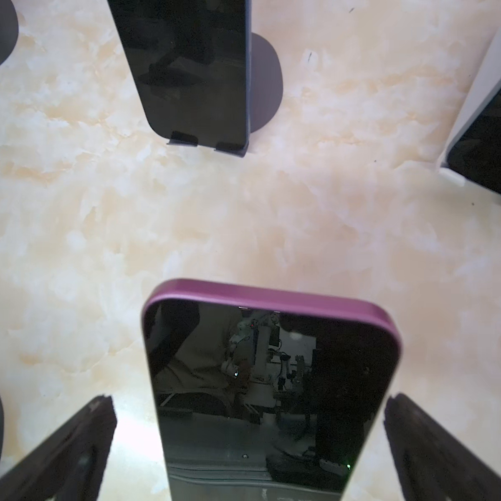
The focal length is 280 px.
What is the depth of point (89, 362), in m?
0.20
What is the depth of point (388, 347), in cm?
7.0
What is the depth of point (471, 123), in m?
0.15
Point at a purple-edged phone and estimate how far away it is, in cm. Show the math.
Pixel: (270, 390)
Edge pixels: (152, 389), (386, 389)
Span in pixels = 386 - 152 = 234 px
Actual span ~ 6.9 cm
Depth = focal length * actual span / span in pixels = 280 * 6.9 / 234 = 8.3 cm
